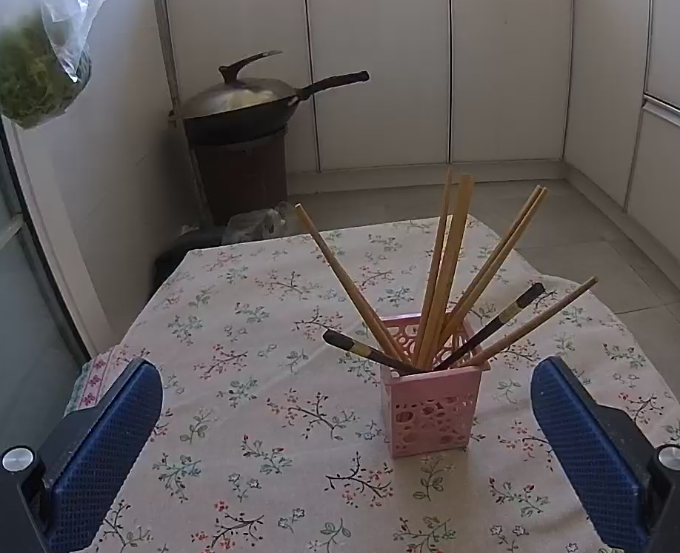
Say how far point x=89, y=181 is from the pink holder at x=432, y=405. 71.0 cm
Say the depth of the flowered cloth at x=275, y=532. 31.4 cm
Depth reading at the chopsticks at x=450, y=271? 35.9 cm
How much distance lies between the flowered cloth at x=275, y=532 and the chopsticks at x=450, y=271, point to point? 25.0 cm
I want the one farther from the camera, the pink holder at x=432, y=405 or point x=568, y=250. Point x=568, y=250
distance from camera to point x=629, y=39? 85.4 cm
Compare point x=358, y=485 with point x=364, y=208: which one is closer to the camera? Point x=358, y=485
